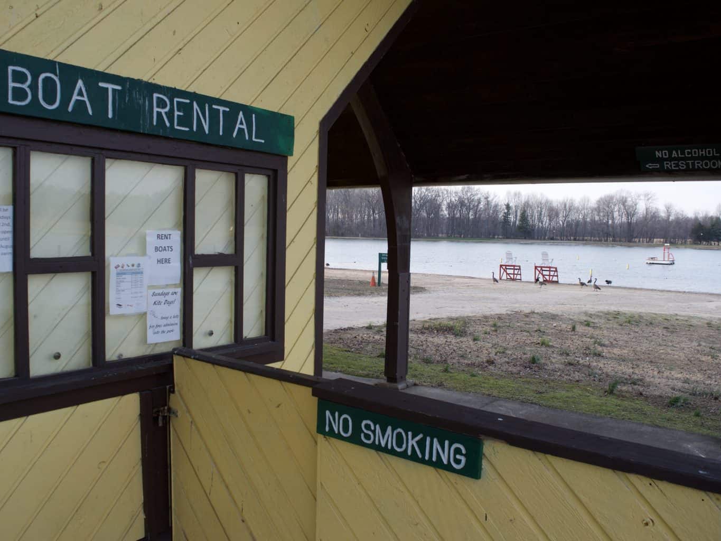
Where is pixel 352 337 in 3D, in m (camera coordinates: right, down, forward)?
(-0.17, 1.46, 12.93)

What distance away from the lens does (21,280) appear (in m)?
2.75

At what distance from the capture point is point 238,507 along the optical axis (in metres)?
2.81

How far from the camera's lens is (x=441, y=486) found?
2.01 m

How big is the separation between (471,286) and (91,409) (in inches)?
1111

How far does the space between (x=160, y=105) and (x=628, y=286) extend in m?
34.8

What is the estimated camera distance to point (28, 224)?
9.07 feet

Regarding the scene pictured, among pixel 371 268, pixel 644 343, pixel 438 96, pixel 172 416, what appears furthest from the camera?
pixel 371 268

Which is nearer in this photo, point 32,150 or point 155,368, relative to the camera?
point 32,150

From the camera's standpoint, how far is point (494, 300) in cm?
2331

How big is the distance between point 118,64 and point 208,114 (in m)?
0.57

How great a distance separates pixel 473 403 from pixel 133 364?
201 inches

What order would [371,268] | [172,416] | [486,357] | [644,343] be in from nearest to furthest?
1. [172,416]
2. [486,357]
3. [644,343]
4. [371,268]

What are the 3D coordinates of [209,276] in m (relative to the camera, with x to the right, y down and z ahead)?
(-0.93, 0.04, 3.68)

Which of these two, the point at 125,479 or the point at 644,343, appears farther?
the point at 644,343

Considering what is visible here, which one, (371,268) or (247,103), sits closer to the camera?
(247,103)

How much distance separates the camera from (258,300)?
13.0 feet

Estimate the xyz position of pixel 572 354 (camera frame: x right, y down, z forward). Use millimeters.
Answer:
(4278, 1688, 12092)

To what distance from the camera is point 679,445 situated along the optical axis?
615 centimetres

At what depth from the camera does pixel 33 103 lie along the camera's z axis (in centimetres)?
268

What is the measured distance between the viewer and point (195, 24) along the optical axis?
3.33 m

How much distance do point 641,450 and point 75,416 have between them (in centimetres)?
257

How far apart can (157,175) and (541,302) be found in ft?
70.2
